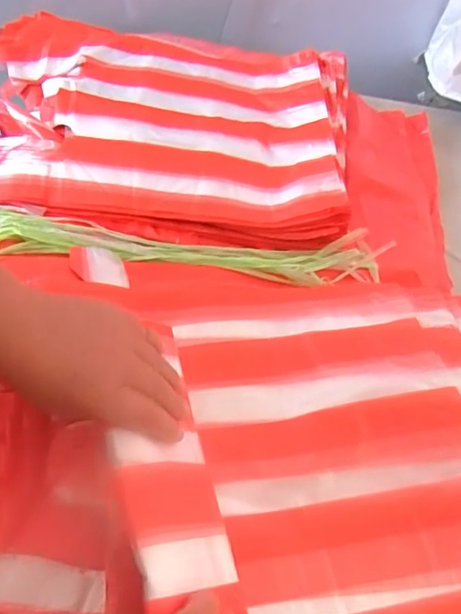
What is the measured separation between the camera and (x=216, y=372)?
1.555ft

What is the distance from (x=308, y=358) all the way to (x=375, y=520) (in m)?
0.135

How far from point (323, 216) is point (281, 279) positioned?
0.082m

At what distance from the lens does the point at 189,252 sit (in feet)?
1.824

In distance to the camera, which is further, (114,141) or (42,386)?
(114,141)

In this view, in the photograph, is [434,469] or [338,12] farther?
[338,12]

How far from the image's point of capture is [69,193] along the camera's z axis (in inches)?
20.92

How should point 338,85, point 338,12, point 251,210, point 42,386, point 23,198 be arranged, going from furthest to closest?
point 338,12 → point 338,85 → point 251,210 → point 23,198 → point 42,386

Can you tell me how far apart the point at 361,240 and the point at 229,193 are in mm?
167

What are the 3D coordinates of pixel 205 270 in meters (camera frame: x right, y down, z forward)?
(-0.029, -0.042, 0.542)

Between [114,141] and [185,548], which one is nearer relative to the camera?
[185,548]

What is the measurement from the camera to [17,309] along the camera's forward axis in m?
0.348

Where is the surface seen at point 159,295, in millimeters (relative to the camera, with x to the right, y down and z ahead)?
(-72, -14, 494)

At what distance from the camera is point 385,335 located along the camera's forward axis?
1.681ft

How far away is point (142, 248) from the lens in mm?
544

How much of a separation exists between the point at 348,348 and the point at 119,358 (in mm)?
232

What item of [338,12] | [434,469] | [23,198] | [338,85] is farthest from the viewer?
[338,12]

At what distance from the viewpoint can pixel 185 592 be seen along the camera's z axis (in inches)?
13.19

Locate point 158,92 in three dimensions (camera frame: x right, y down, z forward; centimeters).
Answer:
(-9.4, -27.9, 61.8)

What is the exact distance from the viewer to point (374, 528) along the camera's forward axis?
44.9 centimetres

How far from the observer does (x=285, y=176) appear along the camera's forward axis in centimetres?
60.1

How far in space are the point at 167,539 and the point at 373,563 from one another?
0.583 ft

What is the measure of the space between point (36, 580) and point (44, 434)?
0.101m
